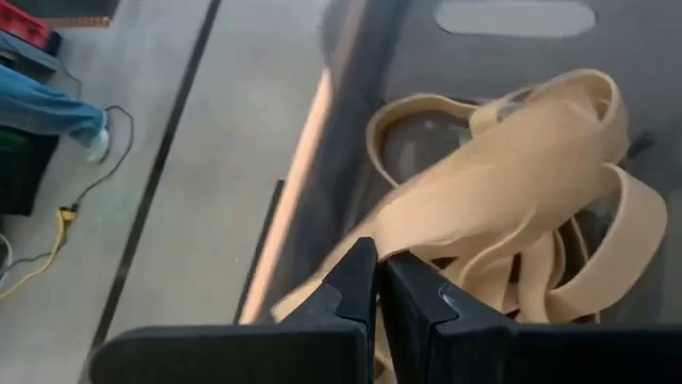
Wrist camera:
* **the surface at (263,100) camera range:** 140 cm
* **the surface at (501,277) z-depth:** 12 cm
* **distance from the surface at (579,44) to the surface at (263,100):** 134 cm
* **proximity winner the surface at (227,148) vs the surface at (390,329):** The surface at (390,329)
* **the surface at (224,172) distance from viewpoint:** 141 cm
